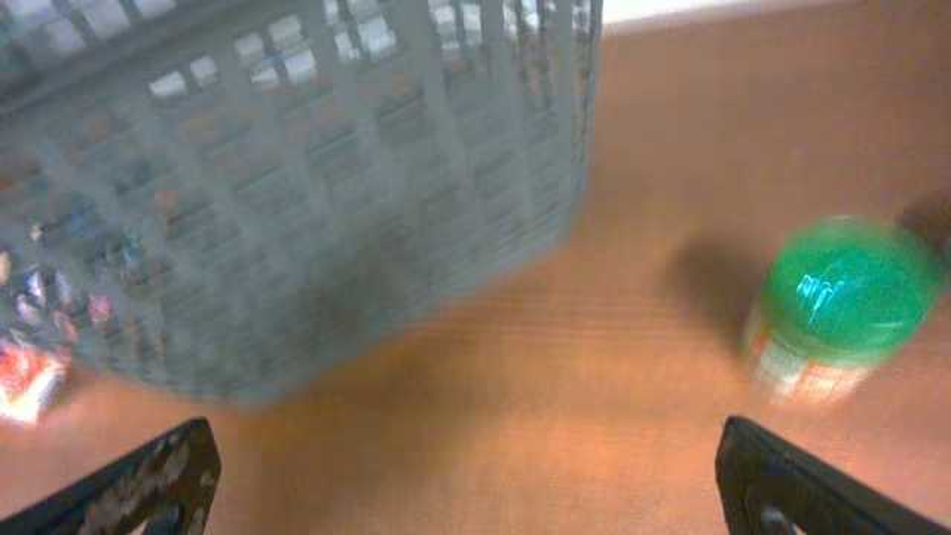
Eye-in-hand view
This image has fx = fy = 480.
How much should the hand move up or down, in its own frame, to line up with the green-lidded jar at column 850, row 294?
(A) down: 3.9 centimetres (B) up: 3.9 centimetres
A

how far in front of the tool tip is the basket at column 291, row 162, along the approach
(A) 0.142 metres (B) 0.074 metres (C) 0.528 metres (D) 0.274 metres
A

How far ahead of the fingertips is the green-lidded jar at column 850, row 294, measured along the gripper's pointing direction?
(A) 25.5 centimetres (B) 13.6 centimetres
B

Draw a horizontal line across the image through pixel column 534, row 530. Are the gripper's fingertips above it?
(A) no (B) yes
B

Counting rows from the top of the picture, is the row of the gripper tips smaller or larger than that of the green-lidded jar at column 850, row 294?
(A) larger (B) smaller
A

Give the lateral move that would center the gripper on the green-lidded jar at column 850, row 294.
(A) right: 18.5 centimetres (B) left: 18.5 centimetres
A

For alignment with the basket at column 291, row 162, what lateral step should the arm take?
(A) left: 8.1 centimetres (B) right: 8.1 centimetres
A

